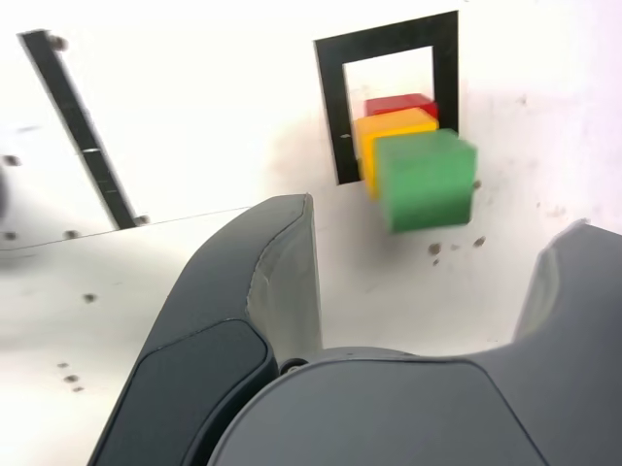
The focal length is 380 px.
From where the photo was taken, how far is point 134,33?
0.822 ft

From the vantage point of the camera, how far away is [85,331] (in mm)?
371

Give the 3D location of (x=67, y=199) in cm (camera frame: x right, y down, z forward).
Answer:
(-19.5, -2.8, 30.4)

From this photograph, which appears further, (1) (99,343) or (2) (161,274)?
(1) (99,343)

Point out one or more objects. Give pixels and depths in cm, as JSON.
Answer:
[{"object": "black strip", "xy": [83, 146], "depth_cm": 28.4}]

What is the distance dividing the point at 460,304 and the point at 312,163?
7.99 inches

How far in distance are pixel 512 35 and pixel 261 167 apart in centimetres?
19.9

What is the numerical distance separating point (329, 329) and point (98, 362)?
9.58 inches

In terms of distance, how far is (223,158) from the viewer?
0.960ft

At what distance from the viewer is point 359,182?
1.001 ft

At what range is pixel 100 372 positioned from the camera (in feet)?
1.30

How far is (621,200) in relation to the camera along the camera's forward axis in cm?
32.0

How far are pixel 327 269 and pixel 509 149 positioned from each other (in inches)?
7.05

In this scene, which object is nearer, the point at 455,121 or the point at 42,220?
the point at 455,121

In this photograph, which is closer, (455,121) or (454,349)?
(455,121)

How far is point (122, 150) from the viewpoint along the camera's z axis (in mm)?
287

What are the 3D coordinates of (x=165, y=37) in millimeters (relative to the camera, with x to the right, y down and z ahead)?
(-95, -131, 252)

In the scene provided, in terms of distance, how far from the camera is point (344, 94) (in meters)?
0.27
